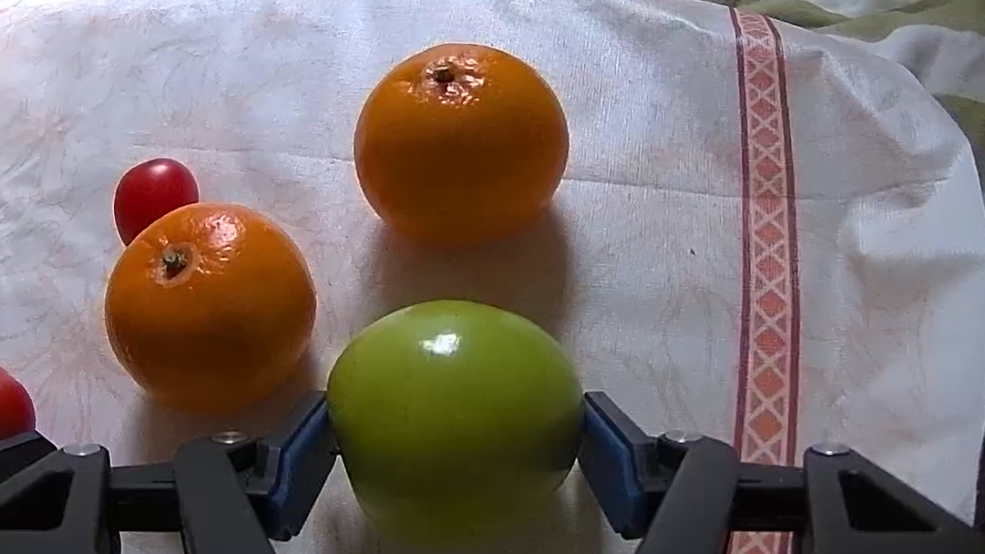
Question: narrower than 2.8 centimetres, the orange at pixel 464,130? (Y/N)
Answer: N

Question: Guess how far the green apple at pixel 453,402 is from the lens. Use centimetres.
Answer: Looks like 11.5 centimetres.

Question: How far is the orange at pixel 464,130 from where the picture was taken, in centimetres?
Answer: Close to 17.5 centimetres.

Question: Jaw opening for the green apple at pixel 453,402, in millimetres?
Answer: Looks like 47 millimetres.

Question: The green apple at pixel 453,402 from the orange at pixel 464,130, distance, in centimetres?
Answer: They're about 8.2 centimetres apart.

